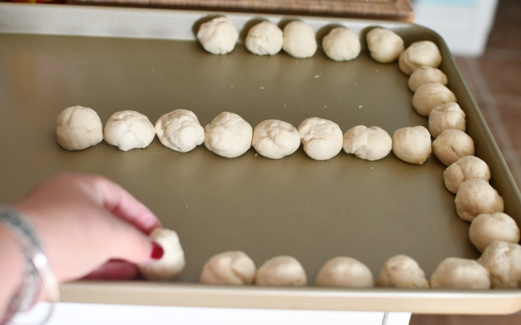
the dough ball at (460, 275) longest dimension: 3.8 centimetres
